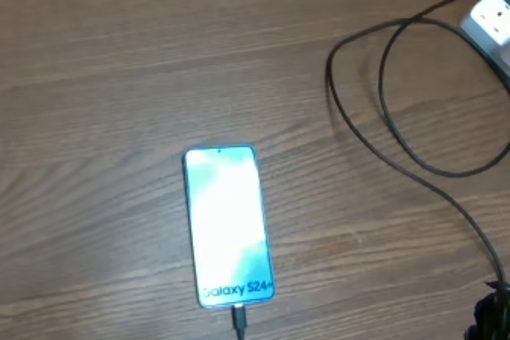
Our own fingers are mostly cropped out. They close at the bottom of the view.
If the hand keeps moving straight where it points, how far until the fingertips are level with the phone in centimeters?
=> 35.5cm more.
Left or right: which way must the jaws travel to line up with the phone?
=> From what I can see, right.
